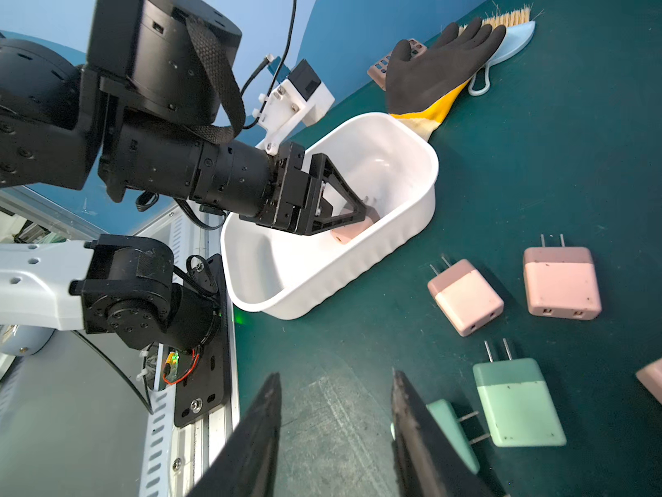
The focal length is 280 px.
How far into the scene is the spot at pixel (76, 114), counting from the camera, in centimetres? around 15.2 centimetres
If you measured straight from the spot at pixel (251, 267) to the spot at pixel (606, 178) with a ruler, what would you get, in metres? around 0.372 metres
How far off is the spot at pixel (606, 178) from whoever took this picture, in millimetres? around 252 millimetres
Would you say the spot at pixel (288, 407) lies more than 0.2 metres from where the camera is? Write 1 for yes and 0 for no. 1
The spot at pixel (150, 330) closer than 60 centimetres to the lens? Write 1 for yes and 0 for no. 1
